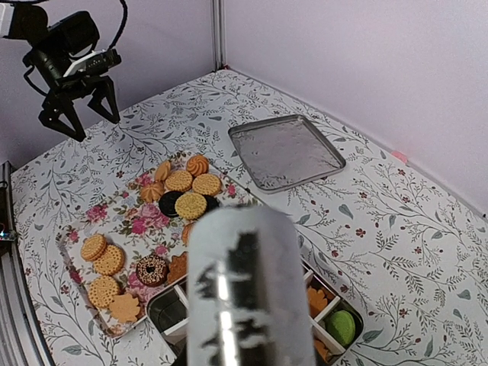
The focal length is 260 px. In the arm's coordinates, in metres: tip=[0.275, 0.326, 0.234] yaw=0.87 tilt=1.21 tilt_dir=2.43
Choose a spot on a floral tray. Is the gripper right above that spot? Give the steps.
Floral tray: pixel (133, 224)
Where the gripper would land: (248, 314)
Offset right in the picture ≈ -0.175 m
Offset up in the picture ≈ 0.192 m
Picture right, in the arm's axes = (cos(yaw), sin(yaw)) = (cos(0.87), sin(0.87)) = (0.645, 0.764)
Picture up, in the arm's axes = (-sin(yaw), cos(yaw)) = (-0.764, 0.645)
Move = offset right × picture right + offset up × picture up = -0.175 × (0.645, 0.764) + 0.192 × (-0.764, 0.645) = (-0.260, -0.010) m
Target = tip + move = (0.275, 0.326) + (-0.260, -0.010) = (0.015, 0.316) m
Distance to move = √((-0.260)² + (-0.010)²) = 0.260 m
Lined up (within 0.02 m)? 0.260 ≥ 0.02, so no
